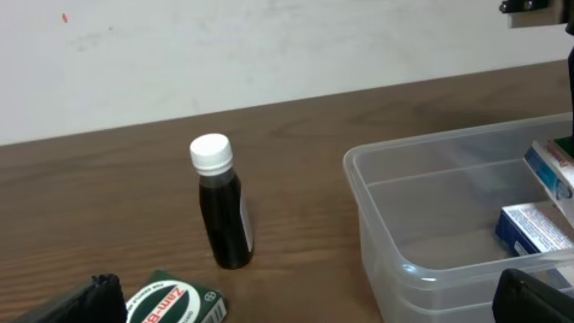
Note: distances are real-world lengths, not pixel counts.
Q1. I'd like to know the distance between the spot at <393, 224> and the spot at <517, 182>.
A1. Just about 11.0 centimeters.

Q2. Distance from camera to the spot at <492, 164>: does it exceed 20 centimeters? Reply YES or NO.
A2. YES

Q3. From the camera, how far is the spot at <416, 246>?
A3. It's 33.2 centimeters away.

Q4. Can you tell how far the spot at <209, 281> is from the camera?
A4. Its depth is about 32.7 centimeters.

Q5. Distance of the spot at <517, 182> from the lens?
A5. Estimated at 32.0 centimeters.

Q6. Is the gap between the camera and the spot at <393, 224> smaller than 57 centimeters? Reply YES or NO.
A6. YES

